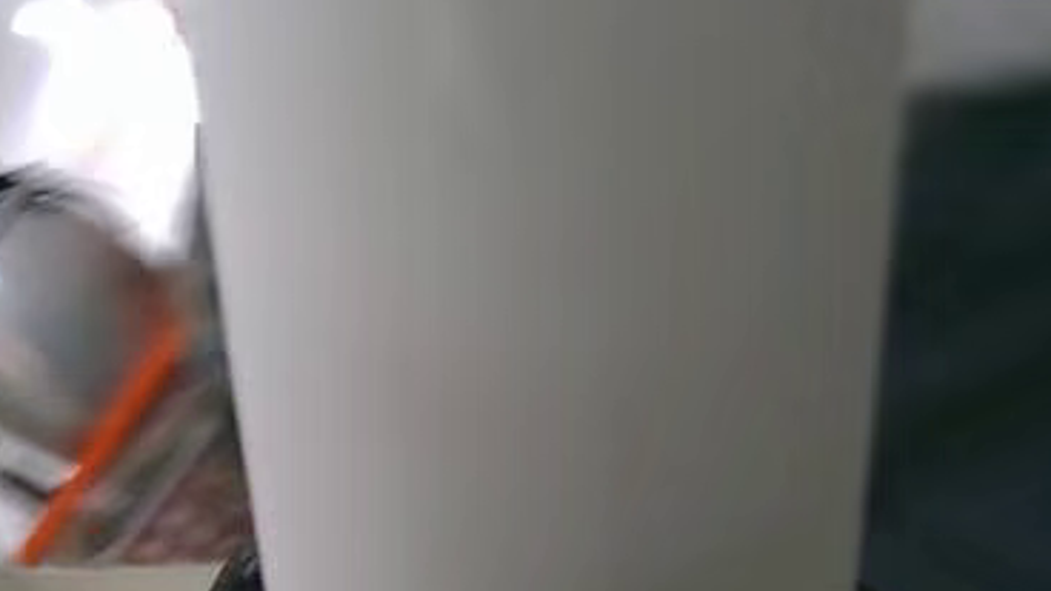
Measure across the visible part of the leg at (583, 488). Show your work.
Actual size ≈ 3.0 cm
Opposite edges: (255, 488), (863, 488)
Size in the image = 863 − 255 = 608 px
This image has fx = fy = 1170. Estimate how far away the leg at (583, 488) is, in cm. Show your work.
Depth = focal length × actual size / size in the image = 1170 × 3.0 / 608 = 5.8 cm
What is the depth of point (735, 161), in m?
0.053
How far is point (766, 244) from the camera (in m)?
0.055
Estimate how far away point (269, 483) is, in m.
0.057
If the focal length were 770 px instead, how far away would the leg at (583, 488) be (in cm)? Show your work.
Depth = focal length × actual size / size in the image = 770 × 3.0 / 608 = 3.8 cm
